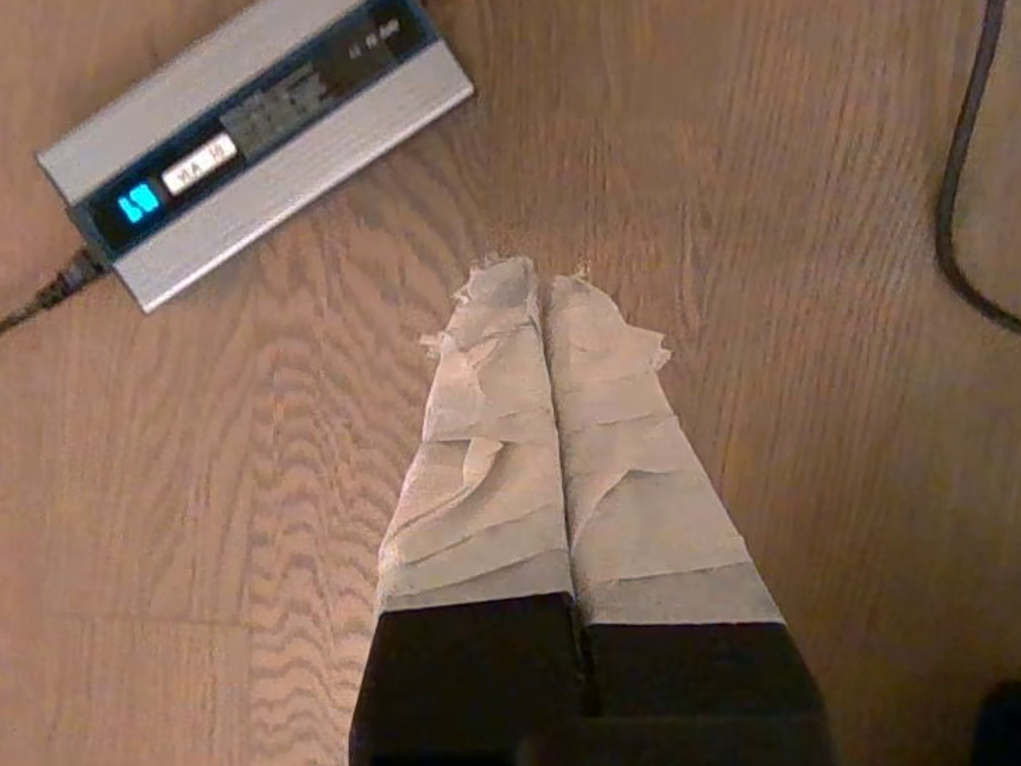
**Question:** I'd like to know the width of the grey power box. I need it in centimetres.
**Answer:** That'd be about 10.2 cm.

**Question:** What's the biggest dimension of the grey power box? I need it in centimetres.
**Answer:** I'd say 22.0 cm.

